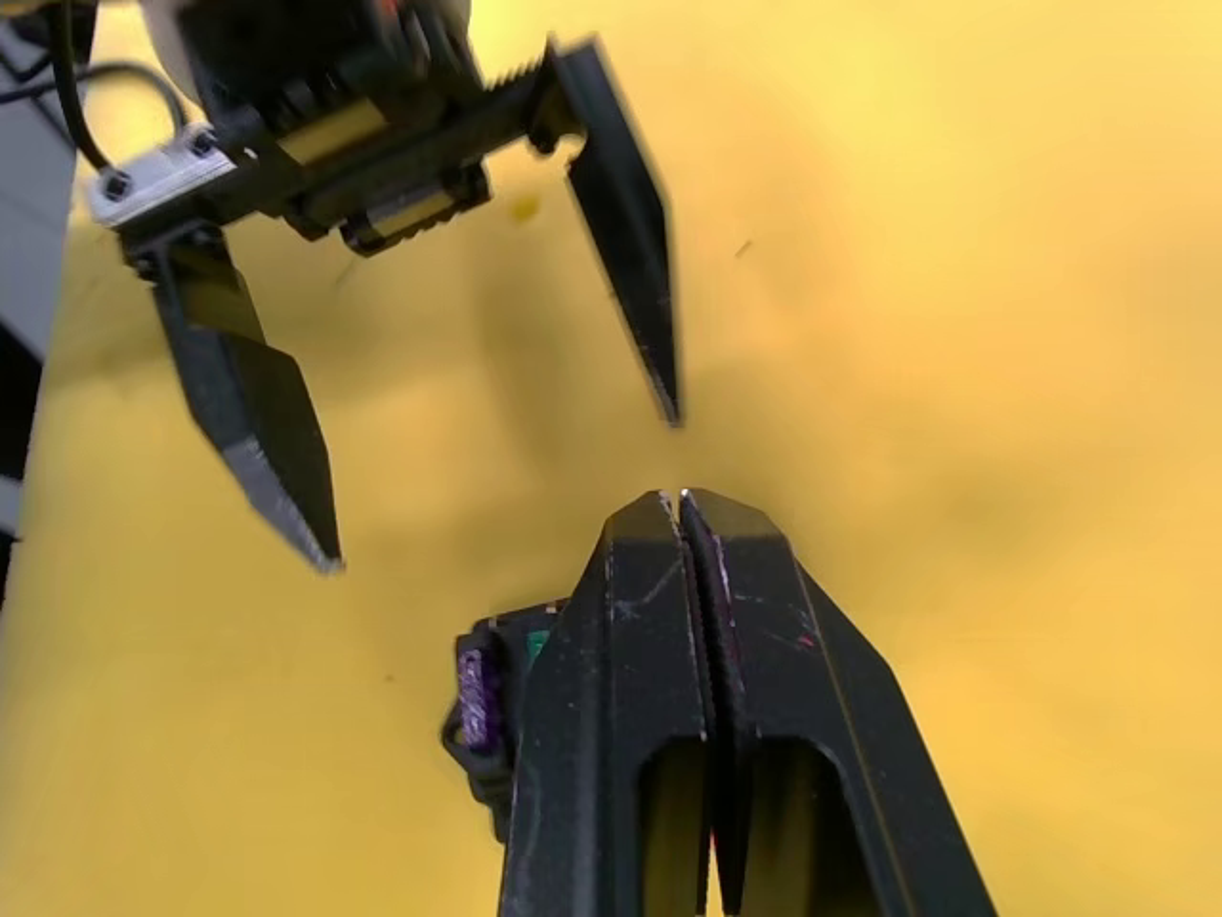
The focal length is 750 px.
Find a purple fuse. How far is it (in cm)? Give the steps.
Location: (478, 677)
Edges: (476, 650), (481, 751)
Size in the image = sqrt((481 - 476)^2 + (751 - 650)^2) = 101 px
Actual size ≈ 2.1 cm
Depth = focal length * actual size / size in the image = 750 * 2.1 / 101 = 15.6 cm
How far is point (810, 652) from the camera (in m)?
0.066
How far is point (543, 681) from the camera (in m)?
0.065
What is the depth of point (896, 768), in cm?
6.0
